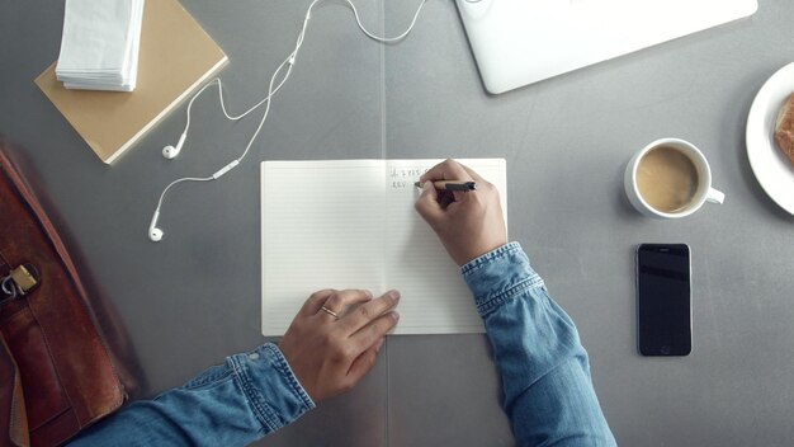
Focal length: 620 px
How far does the white coffee cup lie from the point of view of this shot? Round it. Answer: 72 centimetres.
How far does the blue denim cuff seen at (270, 386) lie from the point of view of this shot? Round it. Answer: 72 centimetres.
How far does the black smartphone lie from the point of view of this shot? Round it. Answer: 76 centimetres.
How far does the black pen lie from the point of view of this shot? Round it. Answer: 72 centimetres.
